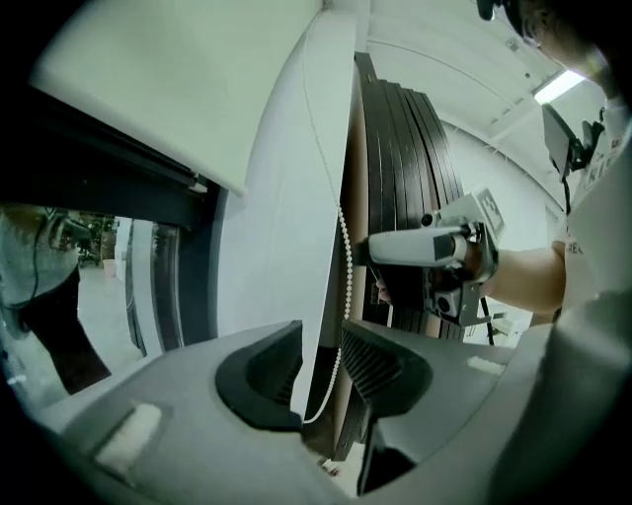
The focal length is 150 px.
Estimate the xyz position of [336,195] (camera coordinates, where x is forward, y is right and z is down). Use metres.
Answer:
(0.274, 0.035, -0.106)

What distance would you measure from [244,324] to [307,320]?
0.493 ft

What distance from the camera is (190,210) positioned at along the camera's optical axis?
0.793 feet

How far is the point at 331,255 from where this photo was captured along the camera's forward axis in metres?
0.28

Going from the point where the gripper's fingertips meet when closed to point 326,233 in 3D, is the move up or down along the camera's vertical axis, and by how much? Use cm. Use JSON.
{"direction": "up", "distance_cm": 8.6}

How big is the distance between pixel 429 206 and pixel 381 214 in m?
0.25

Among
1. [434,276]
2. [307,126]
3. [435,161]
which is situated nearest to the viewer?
[434,276]

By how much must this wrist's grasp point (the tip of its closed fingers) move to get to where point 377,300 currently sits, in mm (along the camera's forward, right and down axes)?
(206, 128, 59)

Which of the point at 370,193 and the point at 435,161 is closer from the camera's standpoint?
the point at 370,193

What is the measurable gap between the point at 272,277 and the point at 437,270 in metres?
0.28

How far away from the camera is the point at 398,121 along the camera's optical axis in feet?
1.34

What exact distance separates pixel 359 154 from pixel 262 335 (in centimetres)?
40.6

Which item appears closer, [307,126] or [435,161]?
[307,126]

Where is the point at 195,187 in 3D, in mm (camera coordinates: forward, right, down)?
(230, -240, -123)

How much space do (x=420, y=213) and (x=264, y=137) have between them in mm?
488

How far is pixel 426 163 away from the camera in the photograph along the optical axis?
1.336ft

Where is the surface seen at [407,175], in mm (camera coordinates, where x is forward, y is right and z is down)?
(414, 292, -248)

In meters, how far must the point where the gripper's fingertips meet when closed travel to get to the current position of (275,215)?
0.24

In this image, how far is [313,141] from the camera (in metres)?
0.28

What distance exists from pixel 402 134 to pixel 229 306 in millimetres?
751

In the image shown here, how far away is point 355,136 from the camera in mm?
328

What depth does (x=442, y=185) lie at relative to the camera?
40.0cm

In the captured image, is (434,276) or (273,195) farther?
(273,195)

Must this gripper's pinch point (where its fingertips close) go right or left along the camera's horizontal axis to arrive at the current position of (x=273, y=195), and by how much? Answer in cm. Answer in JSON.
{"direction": "left", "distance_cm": 9.9}

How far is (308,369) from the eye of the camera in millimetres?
287

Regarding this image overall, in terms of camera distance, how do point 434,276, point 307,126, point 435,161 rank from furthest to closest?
point 435,161 → point 307,126 → point 434,276

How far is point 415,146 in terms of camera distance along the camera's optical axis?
40.8 cm
